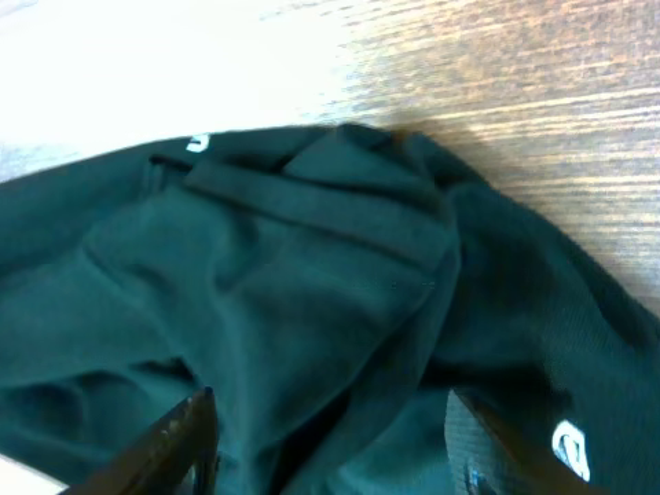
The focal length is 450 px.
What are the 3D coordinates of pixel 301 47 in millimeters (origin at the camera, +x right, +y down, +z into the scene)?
(-10, -75, 166)

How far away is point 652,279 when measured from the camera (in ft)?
0.473

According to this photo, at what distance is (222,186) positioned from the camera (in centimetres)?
17.0

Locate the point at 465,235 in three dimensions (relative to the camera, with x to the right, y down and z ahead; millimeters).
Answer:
(46, -4, 150)

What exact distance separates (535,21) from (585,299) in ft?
0.290

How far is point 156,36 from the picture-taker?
188 millimetres

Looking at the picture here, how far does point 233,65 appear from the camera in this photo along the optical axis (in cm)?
17.9

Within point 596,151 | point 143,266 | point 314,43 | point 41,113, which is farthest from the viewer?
point 41,113

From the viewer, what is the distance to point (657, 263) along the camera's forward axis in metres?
0.142

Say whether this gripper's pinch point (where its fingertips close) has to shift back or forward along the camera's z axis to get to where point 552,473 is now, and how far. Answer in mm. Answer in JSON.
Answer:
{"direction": "back", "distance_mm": 36}

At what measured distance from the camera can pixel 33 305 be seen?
233 millimetres

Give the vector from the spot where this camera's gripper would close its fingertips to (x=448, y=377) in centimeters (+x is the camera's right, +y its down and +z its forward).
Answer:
(3.9, 1.0, 5.8)

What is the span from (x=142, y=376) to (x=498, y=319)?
174mm

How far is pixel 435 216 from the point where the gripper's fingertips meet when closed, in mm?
72

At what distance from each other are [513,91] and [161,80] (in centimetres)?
14.3

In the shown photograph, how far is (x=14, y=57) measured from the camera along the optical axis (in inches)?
8.71

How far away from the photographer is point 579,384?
13.0cm

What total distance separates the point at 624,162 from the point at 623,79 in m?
0.025

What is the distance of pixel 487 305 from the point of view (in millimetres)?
150

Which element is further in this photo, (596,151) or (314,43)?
(314,43)

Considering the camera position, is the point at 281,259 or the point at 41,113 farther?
the point at 41,113

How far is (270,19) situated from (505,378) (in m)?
0.154

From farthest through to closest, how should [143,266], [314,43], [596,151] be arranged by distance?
[143,266] > [314,43] > [596,151]

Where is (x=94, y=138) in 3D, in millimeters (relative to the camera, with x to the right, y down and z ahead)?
(-114, -53, 217)

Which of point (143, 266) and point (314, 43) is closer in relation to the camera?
point (314, 43)

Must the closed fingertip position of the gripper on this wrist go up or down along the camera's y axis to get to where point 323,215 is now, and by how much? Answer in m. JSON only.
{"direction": "up", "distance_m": 0.046}

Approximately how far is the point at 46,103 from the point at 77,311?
0.104m
